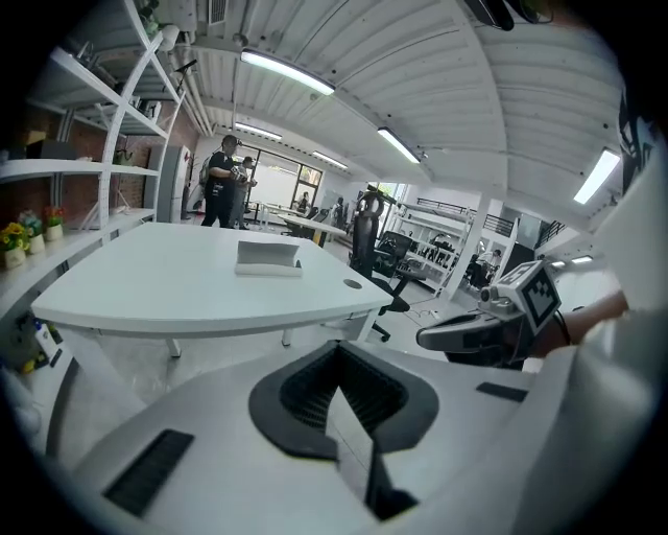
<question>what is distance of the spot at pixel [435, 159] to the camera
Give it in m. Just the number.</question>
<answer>2.74</answer>
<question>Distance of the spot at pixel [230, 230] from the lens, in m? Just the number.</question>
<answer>0.62</answer>
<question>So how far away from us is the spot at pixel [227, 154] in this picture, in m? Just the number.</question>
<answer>1.59</answer>
